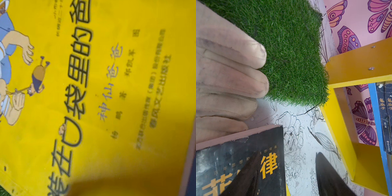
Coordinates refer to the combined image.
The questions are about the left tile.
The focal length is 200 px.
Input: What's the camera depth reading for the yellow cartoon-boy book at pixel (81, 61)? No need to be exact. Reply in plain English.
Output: The yellow cartoon-boy book at pixel (81, 61) sits about 10 centimeters away.
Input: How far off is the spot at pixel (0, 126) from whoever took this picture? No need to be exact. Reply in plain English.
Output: The depth is 15 centimeters.
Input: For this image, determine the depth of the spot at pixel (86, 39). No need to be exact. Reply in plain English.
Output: Around 10 centimeters.
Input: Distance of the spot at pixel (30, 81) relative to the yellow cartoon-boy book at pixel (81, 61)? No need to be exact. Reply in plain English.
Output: It's about 4 centimeters.
